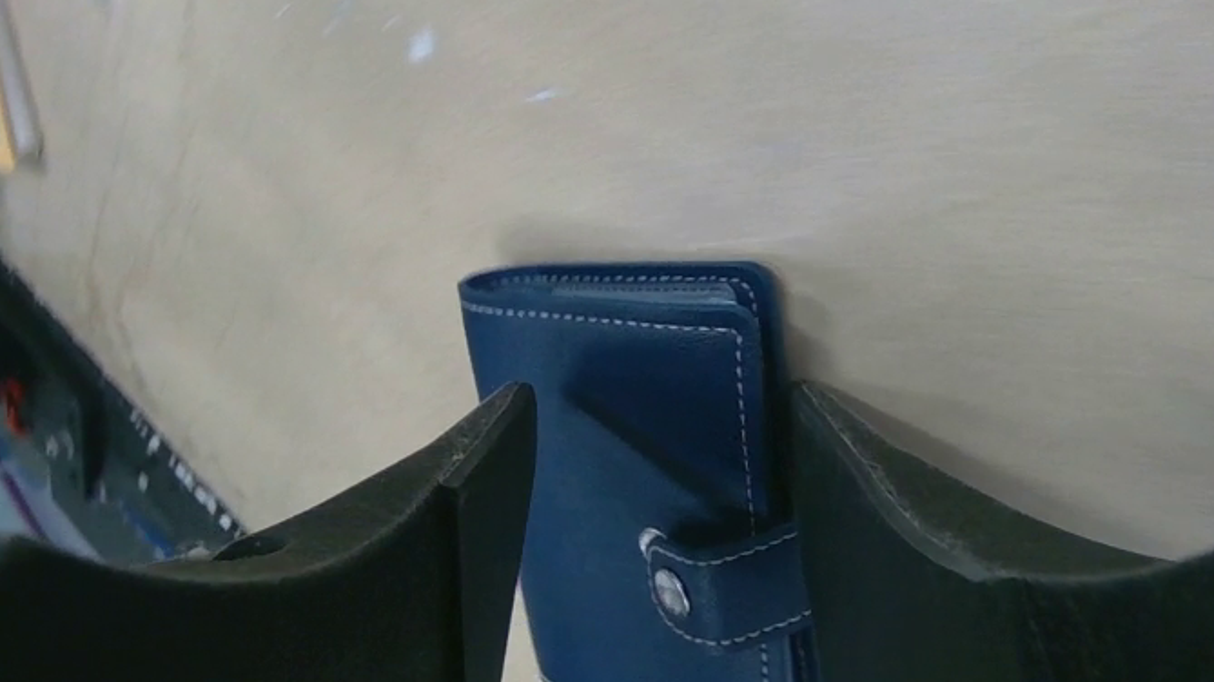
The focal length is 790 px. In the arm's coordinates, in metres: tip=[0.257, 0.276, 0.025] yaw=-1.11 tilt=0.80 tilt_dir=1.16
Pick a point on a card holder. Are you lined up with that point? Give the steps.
Card holder: pixel (646, 410)
Where the gripper would land if it went straight down: (669, 388)
Error right in the picture ≈ -0.005 m
Error up in the picture ≈ -0.006 m
Picture right, in the arm's axes = (cos(yaw), sin(yaw)) = (cos(-1.11), sin(-1.11)) = (0.445, -0.896)
Picture up, in the arm's axes = (-sin(yaw), cos(yaw)) = (0.896, 0.445)
Move = error right · picture right + error up · picture up = -0.005 · (0.445, -0.896) + (-0.006) · (0.896, 0.445) = (-0.008, 0.002) m
New position = tip + move = (0.257, 0.276) + (-0.008, 0.002) = (0.249, 0.278) m
Length of the move = √((-0.008)² + 0.002²) = 0.008 m
Lined up (within 0.02 m)? 0.008 < 0.02, so yes
